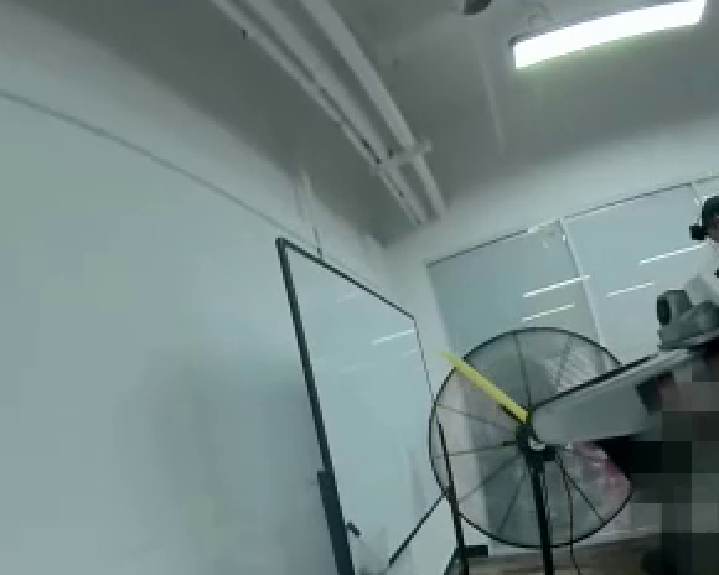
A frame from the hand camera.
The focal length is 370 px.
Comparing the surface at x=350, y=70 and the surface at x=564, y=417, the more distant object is the surface at x=350, y=70.
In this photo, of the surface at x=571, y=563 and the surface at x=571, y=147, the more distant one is the surface at x=571, y=147.
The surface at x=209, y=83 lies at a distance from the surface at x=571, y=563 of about 3.38 m.
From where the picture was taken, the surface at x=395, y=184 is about 2.59 m away.
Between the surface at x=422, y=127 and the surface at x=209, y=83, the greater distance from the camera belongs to the surface at x=422, y=127.
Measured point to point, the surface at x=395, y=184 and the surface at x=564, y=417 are 2.51 m apart.
